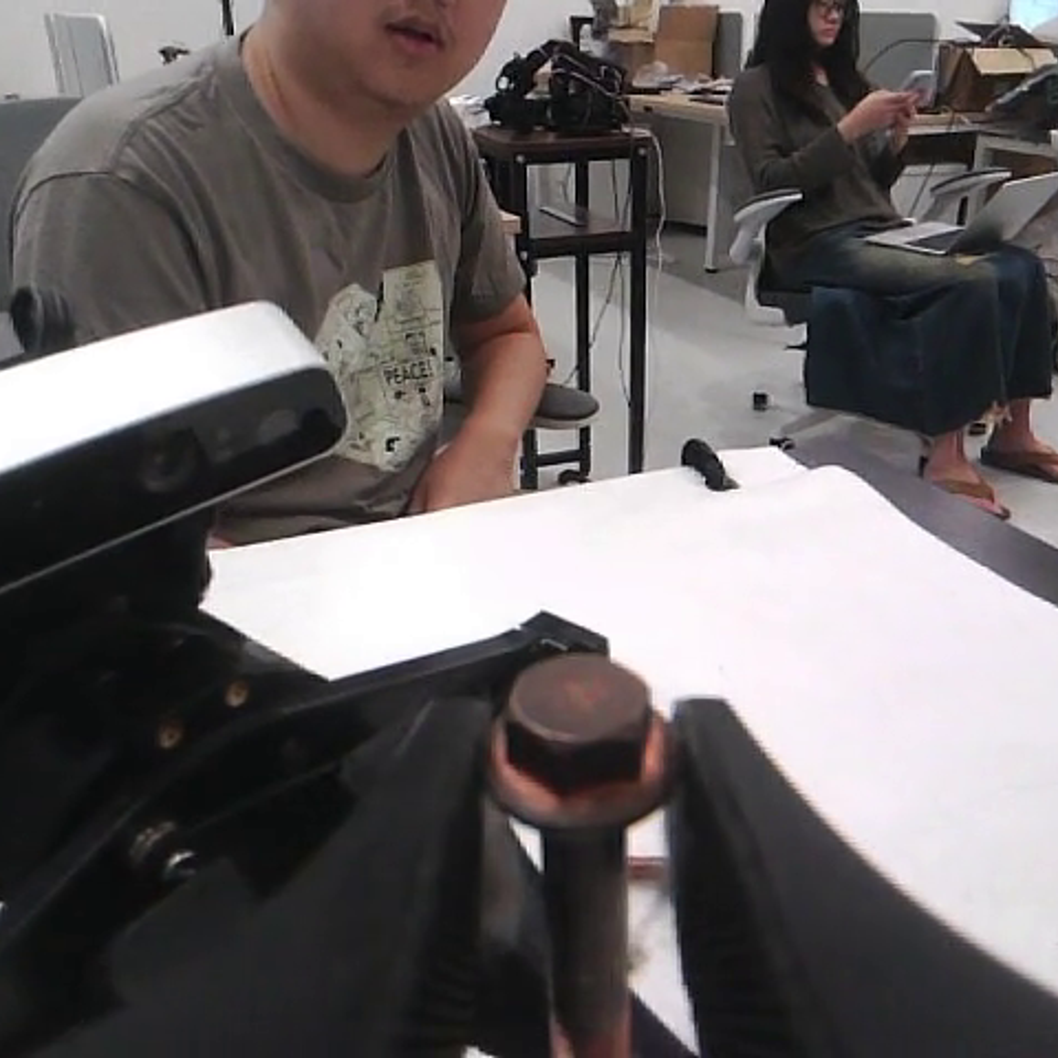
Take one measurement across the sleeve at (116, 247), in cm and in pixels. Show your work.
Physical size ≈ 10.8 cm
Endpoints: (13, 274), (186, 230)
Size in pixels = sqrt((186 - 13)^2 + (274 - 230)^2) = 179 px
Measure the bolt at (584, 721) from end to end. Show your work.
Physical size ≈ 1.5 cm
Endpoints: (504, 732), (653, 713)
Size in pixels = sqrt((653 - 504)^2 + (732 - 713)^2) = 150 px
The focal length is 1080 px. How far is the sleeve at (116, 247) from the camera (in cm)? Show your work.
Distance from the camera = focal length * physical size / size in pixels = 1080 * 10.8 / 179 = 65.2 cm
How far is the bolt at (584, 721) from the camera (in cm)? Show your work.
Distance from the camera = focal length * physical size / size in pixels = 1080 * 1.5 / 150 = 10.8 cm
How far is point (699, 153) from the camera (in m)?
4.574
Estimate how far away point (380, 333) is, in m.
0.826
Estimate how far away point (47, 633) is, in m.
0.194
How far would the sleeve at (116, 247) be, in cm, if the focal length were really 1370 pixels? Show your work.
Distance from the camera = focal length * physical size / size in pixels = 1370 * 10.8 / 179 = 82.7 cm
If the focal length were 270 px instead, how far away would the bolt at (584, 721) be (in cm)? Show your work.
Distance from the camera = focal length * physical size / size in pixels = 270 * 1.5 / 150 = 2.7 cm
